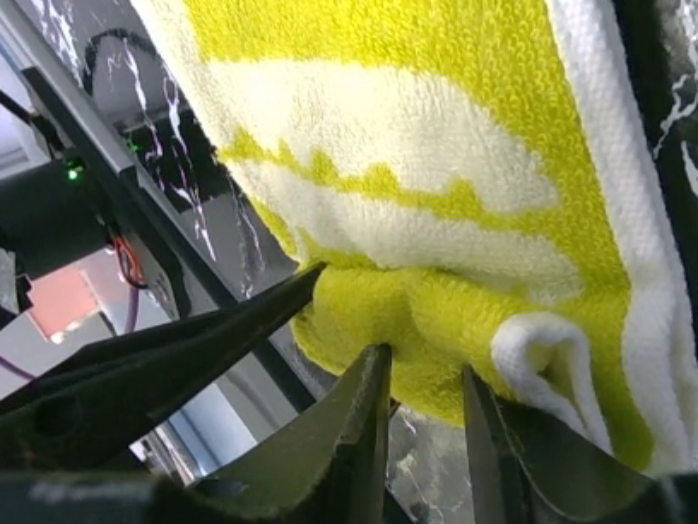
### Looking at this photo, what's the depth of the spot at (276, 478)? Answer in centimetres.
That's 7.8 centimetres.

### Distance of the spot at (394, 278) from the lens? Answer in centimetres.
The depth is 14.3 centimetres.

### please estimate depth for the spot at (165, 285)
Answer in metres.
Depth: 0.411 metres.

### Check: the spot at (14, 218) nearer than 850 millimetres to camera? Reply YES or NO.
YES

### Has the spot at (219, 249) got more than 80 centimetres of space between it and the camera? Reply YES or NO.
NO

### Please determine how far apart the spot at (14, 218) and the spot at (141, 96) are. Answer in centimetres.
I get 15.5 centimetres.

